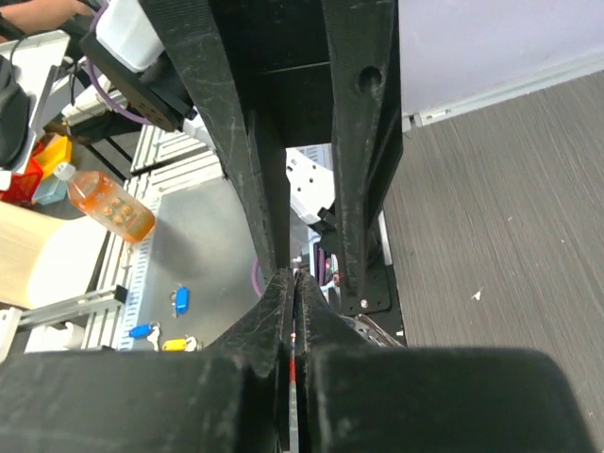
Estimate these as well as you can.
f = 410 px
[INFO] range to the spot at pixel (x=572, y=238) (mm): 511
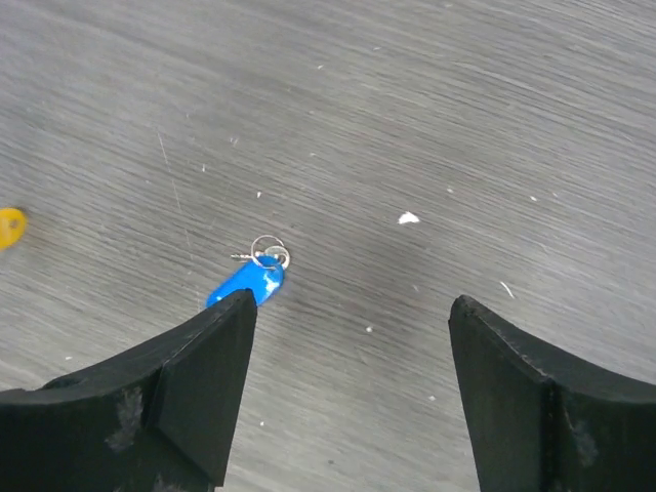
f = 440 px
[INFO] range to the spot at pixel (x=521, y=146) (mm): 233
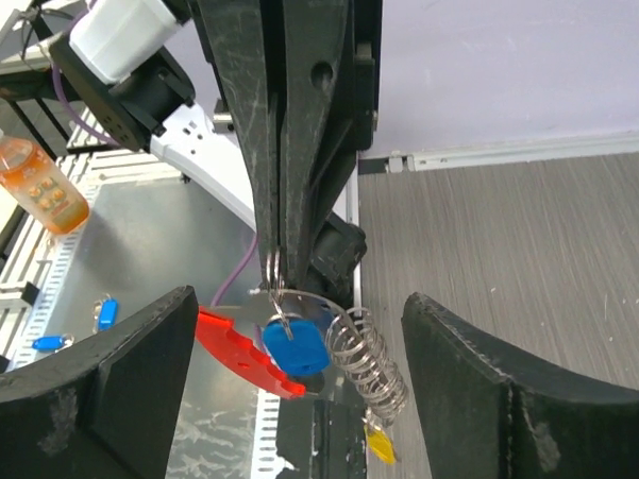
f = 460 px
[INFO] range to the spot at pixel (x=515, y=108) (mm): 741
